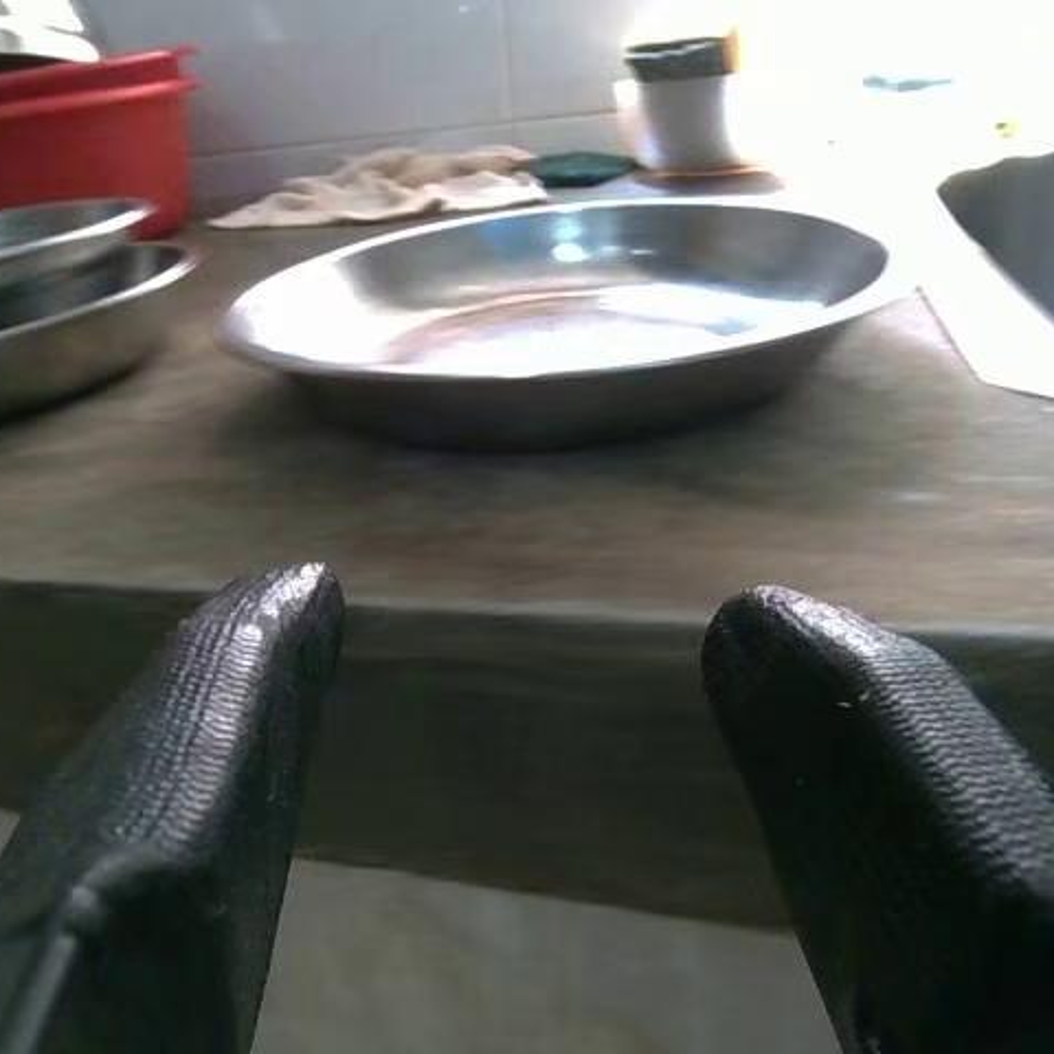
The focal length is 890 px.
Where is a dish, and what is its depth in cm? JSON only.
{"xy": [558, 308], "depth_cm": 30.7}
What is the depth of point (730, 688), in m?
0.098
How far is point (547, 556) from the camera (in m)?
0.165
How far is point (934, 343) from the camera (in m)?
0.243
